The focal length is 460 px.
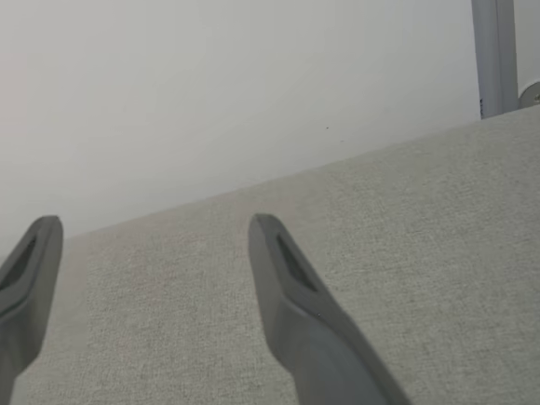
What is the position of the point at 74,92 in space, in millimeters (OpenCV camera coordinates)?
(-232, -130, 510)

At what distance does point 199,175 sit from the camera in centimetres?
59.5

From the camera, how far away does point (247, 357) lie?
0.29m

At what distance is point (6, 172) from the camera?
0.56 meters

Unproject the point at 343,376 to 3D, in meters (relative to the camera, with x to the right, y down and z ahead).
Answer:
(0.011, 0.027, 0.080)

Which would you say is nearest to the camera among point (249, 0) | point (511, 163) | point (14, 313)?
point (14, 313)

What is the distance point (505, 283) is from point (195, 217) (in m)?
0.23

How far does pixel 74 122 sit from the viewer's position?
531 mm

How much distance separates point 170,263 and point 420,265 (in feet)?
0.58

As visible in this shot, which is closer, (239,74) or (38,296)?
(38,296)

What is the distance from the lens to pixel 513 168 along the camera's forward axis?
36.4 cm

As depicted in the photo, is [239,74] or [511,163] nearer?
[511,163]

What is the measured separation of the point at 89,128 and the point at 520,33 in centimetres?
52.5

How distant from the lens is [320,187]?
1.321ft

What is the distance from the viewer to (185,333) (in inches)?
12.35

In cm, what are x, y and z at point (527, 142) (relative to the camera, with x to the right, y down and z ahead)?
(18.2, -4.5, 38.7)

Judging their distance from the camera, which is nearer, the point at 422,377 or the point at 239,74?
the point at 422,377

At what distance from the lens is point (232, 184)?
1.993 feet

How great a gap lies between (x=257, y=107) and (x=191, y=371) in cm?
34.3

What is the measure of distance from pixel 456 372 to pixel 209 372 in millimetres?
127

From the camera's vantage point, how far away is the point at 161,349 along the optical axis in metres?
0.31

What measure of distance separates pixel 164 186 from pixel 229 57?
191mm

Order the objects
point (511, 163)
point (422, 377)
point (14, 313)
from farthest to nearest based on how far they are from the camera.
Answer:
point (511, 163) → point (422, 377) → point (14, 313)
